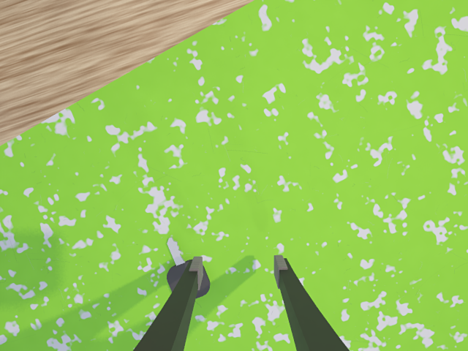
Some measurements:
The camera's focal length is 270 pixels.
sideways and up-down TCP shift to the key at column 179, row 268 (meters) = left 0.041, down 0.013
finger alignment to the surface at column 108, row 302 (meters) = left 0.092, down 0.039
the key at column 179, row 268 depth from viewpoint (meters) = 0.188
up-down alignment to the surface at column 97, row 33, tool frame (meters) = up 0.144
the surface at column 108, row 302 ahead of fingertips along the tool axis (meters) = 0.022
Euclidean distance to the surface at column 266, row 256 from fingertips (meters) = 0.032
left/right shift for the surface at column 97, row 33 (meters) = left 0.091
